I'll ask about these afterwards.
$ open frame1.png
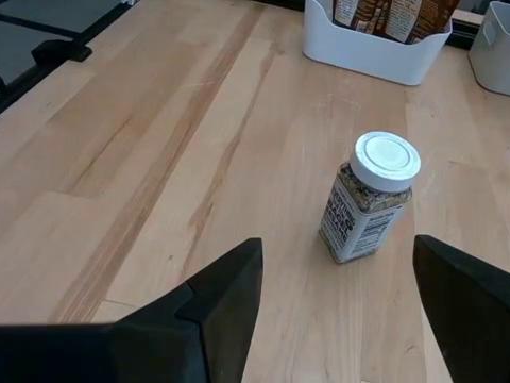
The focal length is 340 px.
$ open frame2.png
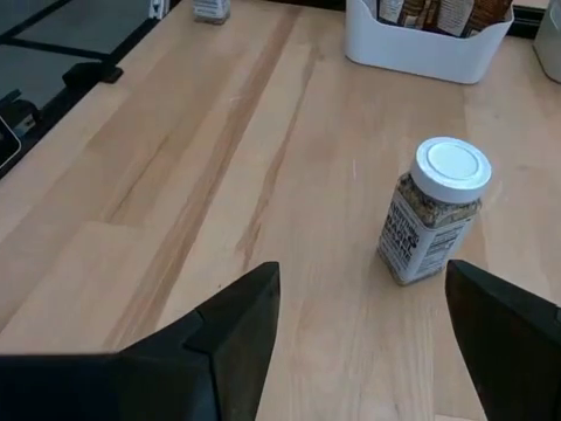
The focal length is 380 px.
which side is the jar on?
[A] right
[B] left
A
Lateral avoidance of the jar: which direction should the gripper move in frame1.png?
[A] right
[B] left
B
